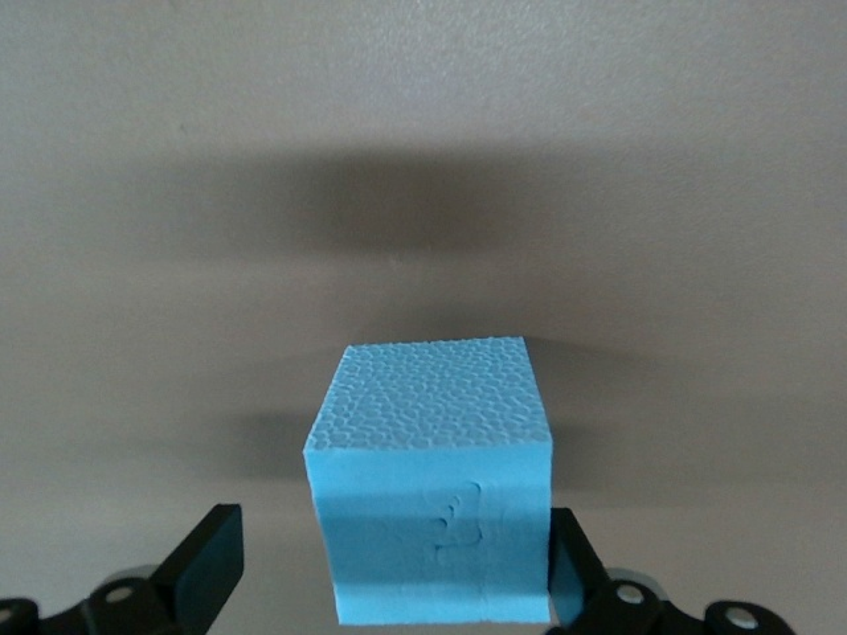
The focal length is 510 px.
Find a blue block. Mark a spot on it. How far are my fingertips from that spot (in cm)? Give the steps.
Where the fingertips would meet: pixel (395, 517), depth ≈ 16.4 cm
Blue block: pixel (428, 450), depth ≈ 12.0 cm
Ahead = object depth − fingertip depth = 12.0 − 16.4 = -4.4 cm
Right of the fingertips ≈ 1.0 cm
Down from the fingertips ≈ -3.3 cm
Total distance = √(ahead² + right² + down²) = √((-4.4)² + 1.0² + (-3.3)²) = 5.6 cm
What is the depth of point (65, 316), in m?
0.161
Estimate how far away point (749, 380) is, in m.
0.158
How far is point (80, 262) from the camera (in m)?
0.153
